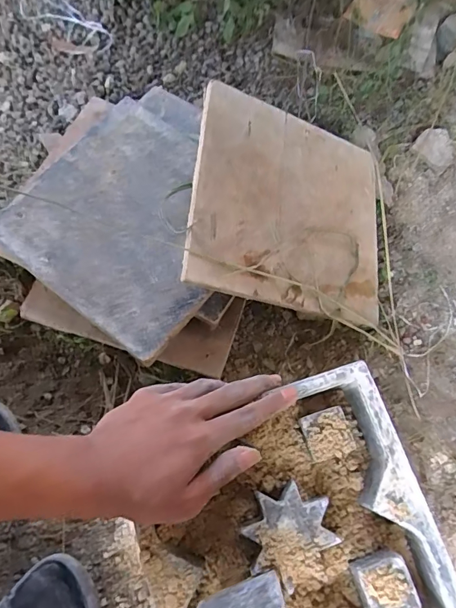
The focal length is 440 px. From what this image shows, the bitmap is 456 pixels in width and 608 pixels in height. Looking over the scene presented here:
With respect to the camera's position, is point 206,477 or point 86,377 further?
point 86,377

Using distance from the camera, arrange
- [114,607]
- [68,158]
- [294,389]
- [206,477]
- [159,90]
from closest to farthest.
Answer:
[206,477] → [294,389] → [114,607] → [68,158] → [159,90]

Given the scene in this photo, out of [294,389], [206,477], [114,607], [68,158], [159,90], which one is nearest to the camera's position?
[206,477]

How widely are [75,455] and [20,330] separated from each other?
26.1cm

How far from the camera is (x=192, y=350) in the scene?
503 millimetres

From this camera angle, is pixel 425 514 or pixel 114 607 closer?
pixel 425 514

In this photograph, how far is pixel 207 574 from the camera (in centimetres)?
36.7

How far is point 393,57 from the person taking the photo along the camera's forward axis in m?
0.65

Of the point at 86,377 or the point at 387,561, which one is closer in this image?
the point at 387,561

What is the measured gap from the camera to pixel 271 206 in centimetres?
49.9

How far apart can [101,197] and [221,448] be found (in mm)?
328

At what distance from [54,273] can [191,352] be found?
0.17m

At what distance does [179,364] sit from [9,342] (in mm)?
212

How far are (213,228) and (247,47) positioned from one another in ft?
1.29

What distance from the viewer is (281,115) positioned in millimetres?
539

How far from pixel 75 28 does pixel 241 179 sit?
407 mm

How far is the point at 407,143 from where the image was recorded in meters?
0.62

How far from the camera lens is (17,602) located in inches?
16.42

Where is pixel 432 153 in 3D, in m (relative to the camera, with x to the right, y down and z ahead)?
(0.281, -0.207, 0.602)

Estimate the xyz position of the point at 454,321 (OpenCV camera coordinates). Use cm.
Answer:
(28.3, 2.1, 54.5)

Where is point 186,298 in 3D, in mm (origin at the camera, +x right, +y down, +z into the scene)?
(-45, -6, 480)

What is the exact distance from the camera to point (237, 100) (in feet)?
1.65

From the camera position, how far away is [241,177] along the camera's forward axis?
0.49 metres
